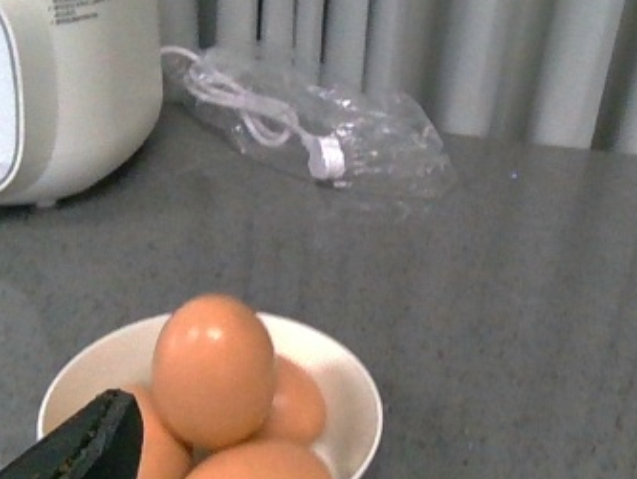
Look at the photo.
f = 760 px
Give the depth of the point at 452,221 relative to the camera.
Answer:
Somewhere near 21.0 inches.
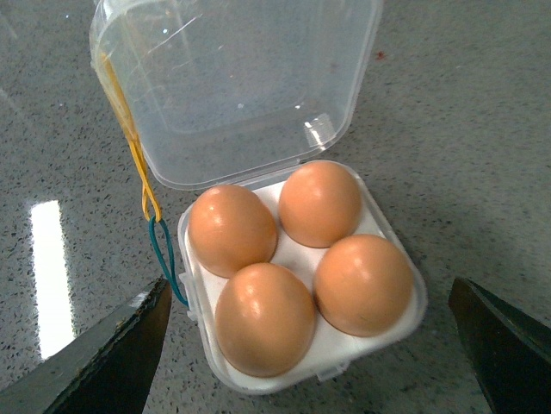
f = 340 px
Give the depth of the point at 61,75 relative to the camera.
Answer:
Somewhere near 11.9 inches.
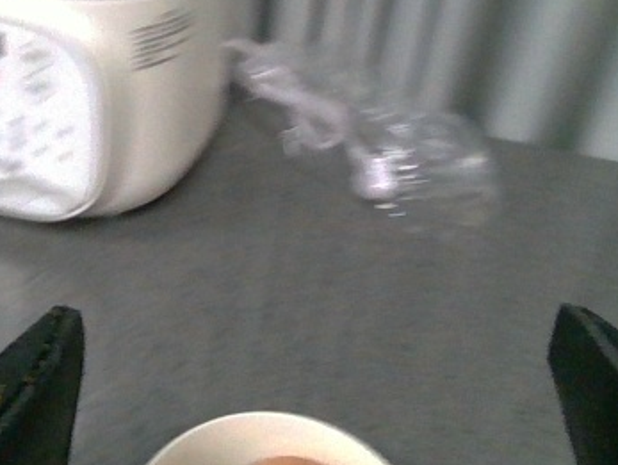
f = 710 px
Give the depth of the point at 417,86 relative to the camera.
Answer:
Somewhere near 25.1 inches.
